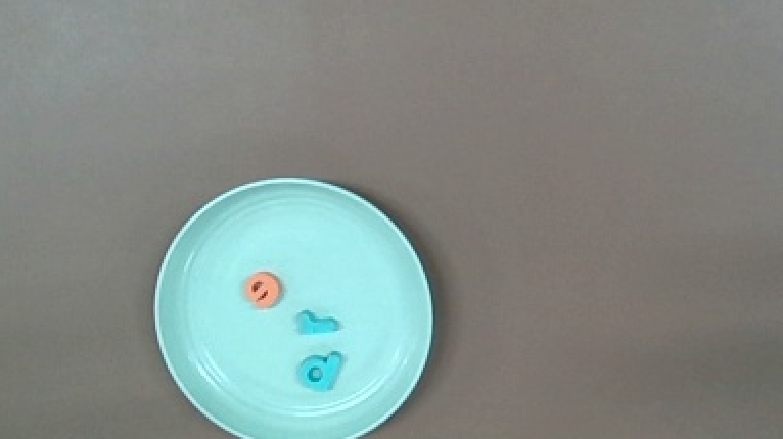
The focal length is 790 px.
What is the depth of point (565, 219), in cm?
56.8
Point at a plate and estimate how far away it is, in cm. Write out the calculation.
Position in the image: (301, 358)
Edge pixels: (156, 314), (432, 314)
Size in the image = 432 - 156 = 276 px
True size ~ 19.8 cm
Depth = focal length * true size / size in the image = 790 * 19.8 / 276 = 56.7 cm
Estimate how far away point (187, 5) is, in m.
0.555
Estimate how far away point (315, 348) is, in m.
0.583
